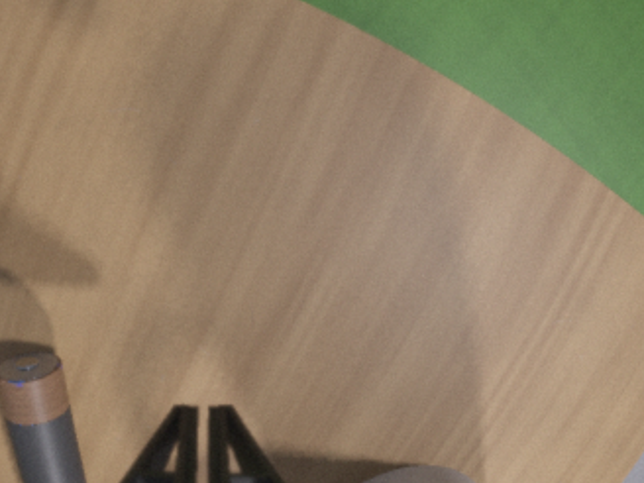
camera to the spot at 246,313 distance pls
The spot at 246,313 sits about 16 centimeters away.
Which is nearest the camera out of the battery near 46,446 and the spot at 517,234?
The battery near 46,446 is closest.
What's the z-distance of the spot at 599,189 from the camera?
It's roughly 17 centimeters from the lens.
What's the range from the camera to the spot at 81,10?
It's roughly 13 centimeters from the lens.
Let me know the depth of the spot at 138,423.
Its depth is about 16 centimeters.
